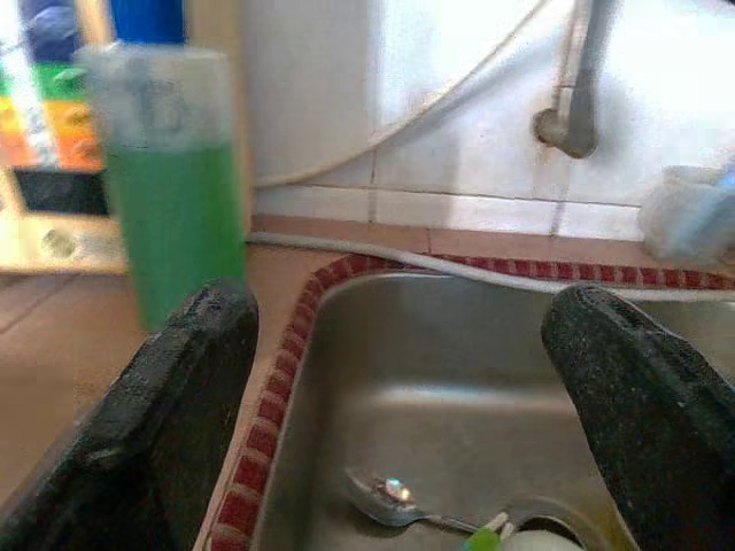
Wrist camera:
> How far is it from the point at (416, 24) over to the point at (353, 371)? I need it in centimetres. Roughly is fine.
roughly 30 centimetres
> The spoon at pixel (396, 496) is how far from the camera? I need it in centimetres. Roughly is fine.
roughly 35 centimetres
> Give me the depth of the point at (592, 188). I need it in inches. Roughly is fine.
roughly 18 inches
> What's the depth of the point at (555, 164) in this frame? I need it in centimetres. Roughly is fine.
roughly 44 centimetres
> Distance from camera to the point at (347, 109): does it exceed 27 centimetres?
yes
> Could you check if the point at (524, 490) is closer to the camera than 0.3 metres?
no
